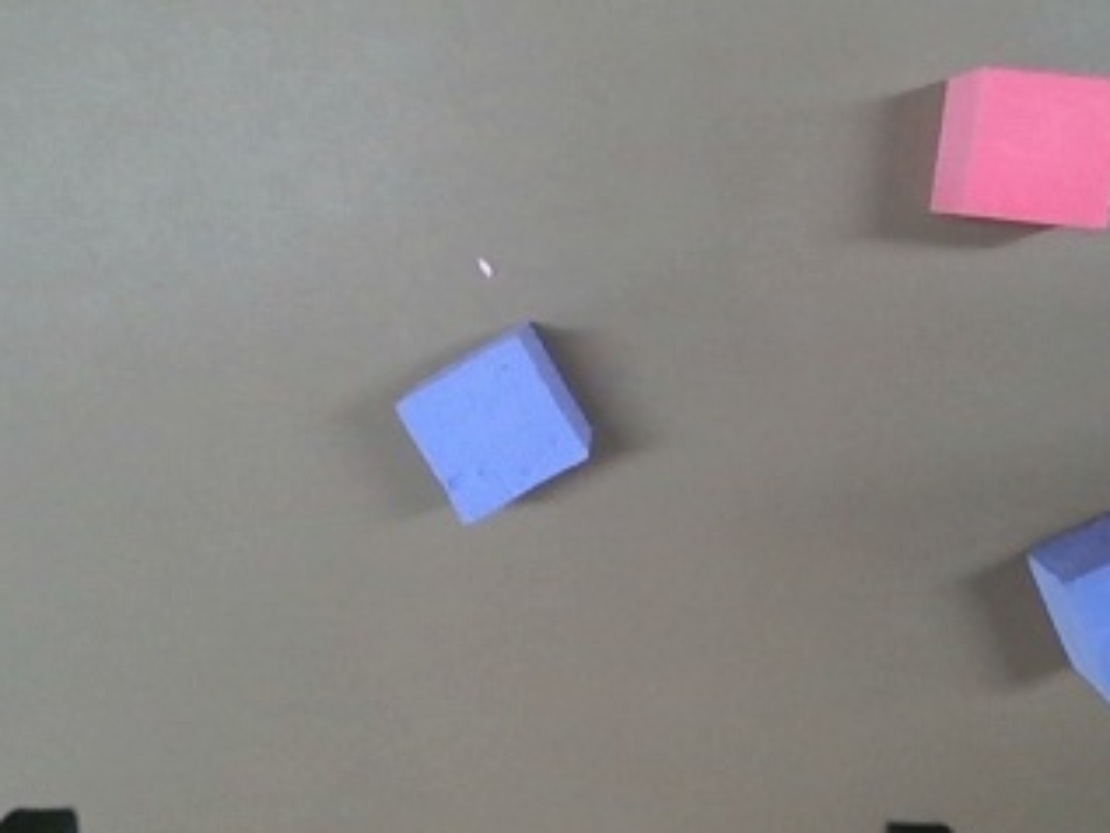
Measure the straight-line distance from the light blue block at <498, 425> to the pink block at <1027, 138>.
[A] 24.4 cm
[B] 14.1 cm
A
